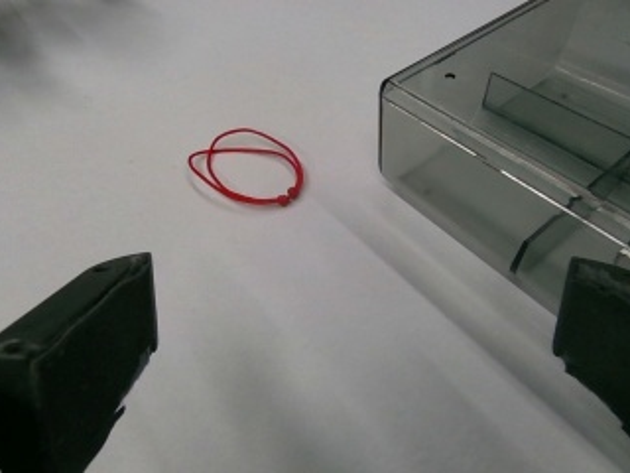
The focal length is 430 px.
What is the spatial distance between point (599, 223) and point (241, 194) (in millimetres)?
126

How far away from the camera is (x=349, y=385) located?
12.7 cm

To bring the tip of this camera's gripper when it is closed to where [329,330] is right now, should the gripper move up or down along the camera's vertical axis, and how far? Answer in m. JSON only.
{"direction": "down", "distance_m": 0.024}

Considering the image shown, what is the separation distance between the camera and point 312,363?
132 millimetres

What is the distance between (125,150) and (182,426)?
0.137m

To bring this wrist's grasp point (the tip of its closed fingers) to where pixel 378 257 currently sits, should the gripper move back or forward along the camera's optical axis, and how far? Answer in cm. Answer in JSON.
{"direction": "forward", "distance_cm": 4.2}

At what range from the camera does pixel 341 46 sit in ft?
0.807

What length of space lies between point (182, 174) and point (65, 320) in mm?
138

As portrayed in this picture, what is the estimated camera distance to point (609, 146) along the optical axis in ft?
0.574

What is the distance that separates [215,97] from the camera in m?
0.225

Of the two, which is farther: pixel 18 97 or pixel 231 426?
pixel 18 97

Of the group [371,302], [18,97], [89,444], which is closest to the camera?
[89,444]

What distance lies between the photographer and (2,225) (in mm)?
181

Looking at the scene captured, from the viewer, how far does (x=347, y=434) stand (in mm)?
118

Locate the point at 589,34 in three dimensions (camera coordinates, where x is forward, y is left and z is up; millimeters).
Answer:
(190, -122, 90)

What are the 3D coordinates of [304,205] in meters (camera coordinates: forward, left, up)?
(0.173, 0.004, 0.012)

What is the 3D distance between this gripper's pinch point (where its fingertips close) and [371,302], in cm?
3.6

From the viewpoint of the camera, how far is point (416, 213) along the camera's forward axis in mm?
165

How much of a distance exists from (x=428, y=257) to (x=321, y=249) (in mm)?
38

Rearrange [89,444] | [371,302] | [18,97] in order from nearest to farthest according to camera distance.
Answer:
[89,444], [371,302], [18,97]

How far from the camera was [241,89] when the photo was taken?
0.228m

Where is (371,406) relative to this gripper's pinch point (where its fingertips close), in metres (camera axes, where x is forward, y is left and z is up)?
(0.010, -0.008, -0.042)

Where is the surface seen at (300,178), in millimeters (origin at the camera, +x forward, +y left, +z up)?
(178, 6, 24)

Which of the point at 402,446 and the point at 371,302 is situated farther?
the point at 371,302

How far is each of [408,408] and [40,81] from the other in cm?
27.1

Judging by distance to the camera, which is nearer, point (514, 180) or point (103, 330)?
point (103, 330)

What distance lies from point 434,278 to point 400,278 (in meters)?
0.011
